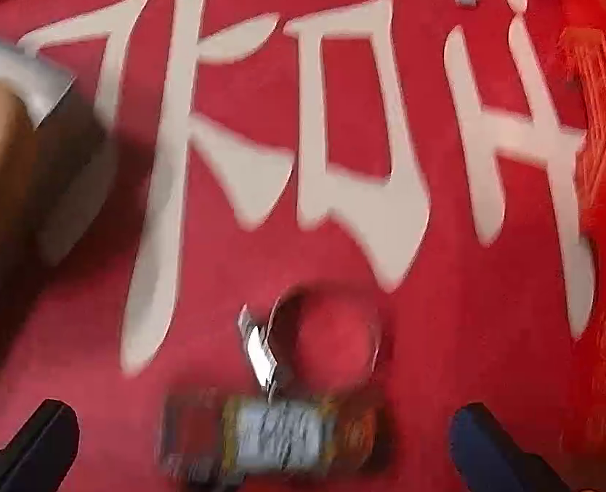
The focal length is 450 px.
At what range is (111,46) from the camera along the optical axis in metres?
0.168

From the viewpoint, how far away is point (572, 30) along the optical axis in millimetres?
168

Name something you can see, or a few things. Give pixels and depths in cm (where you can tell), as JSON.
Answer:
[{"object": "small dark box", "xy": [278, 437], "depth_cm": 11.5}, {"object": "metal clamp ring", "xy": [314, 339]}]

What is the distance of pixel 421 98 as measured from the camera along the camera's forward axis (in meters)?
0.165

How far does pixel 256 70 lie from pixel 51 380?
138mm

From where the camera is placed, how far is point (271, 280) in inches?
5.64

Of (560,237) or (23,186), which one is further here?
(560,237)

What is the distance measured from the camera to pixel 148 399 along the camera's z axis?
0.430 feet

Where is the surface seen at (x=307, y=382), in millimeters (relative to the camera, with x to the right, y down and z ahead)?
(2, 42, 135)

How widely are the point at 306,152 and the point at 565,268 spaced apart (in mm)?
106

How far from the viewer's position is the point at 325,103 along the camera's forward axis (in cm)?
16.2

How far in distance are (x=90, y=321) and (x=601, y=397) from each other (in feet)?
0.569

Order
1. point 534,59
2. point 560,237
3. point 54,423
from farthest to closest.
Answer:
1. point 534,59
2. point 560,237
3. point 54,423

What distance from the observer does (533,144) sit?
16.2 centimetres

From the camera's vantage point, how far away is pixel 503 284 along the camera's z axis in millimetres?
146

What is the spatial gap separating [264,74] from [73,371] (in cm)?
12.9

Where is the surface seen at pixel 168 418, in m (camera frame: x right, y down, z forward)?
(-0.037, 0.048, 0.115)

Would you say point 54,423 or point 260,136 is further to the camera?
point 260,136
